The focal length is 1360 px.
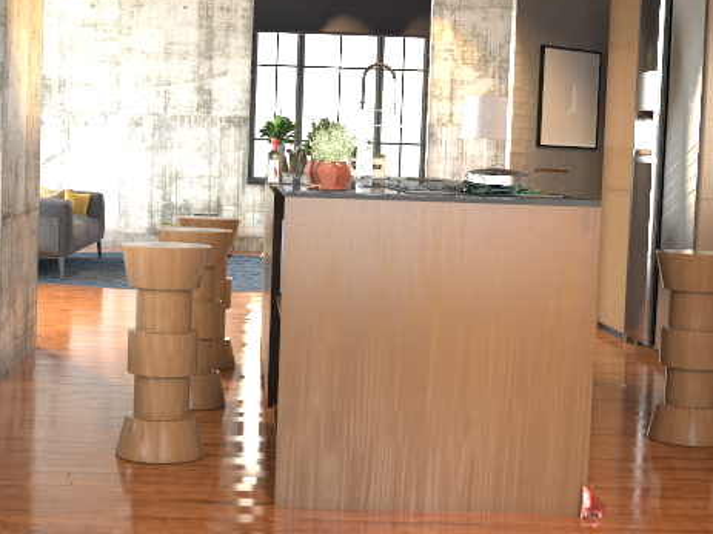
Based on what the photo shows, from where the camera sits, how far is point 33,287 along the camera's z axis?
916 cm

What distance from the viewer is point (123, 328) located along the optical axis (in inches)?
413

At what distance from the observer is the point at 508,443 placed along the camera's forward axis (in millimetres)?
5489

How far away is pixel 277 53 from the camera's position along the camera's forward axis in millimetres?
19030

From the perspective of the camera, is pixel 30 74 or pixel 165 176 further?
pixel 165 176

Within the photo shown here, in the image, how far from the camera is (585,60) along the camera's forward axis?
12.5 metres

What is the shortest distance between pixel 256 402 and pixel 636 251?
4.04 metres

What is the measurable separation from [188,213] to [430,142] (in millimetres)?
3548

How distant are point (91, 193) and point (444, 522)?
11878mm

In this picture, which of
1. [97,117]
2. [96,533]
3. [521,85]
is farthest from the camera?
[97,117]

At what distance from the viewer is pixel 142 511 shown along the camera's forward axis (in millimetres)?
5266

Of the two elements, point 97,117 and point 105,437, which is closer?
point 105,437

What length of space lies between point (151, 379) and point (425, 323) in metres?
1.40

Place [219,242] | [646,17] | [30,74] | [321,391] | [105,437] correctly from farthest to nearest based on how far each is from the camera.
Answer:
[646,17] → [30,74] → [219,242] → [105,437] → [321,391]

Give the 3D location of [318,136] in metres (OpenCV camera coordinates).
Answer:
(-0.17, -0.57, 5.95)

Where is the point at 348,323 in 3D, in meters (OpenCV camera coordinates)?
(-0.03, 0.22, 5.39)

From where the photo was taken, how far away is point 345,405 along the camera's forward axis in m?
5.42

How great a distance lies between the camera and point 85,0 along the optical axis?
61.2 feet

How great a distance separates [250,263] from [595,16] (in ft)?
19.5

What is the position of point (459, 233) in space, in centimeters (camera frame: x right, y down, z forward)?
(40, -13, 540)

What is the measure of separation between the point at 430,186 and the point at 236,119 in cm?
1302

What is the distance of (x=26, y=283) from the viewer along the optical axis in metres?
8.89

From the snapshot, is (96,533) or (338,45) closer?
(96,533)
